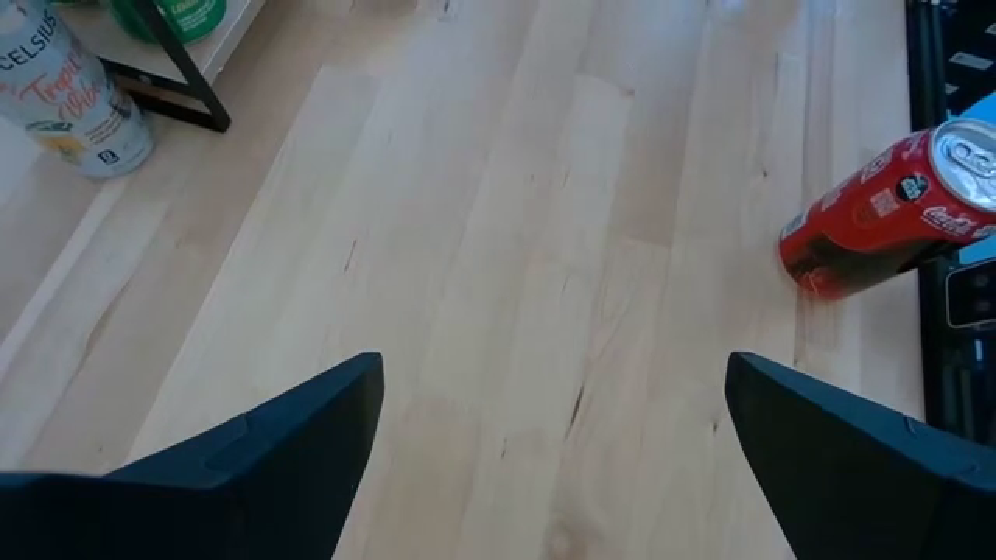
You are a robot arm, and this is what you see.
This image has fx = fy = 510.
Question: When the red Coca-Cola can at (911,209) is moved to the green can at (189,25), is the motion up or down in the image?
Answer: up

Question: Which horizontal direction in the frame leads the red Coca-Cola can at (911,209) to the white can at (64,100)?
Answer: left

Question: Horizontal position check: is the red Coca-Cola can at (911,209) right or left of the green can at (189,25) in the image?
Answer: right

Question: In the image, to move the red Coca-Cola can at (911,209) to the white can at (64,100), is the direction down or up?
Answer: up

Question: Moving the gripper 10cm ahead, are its fingertips carried past the white can at (64,100)?
Answer: no

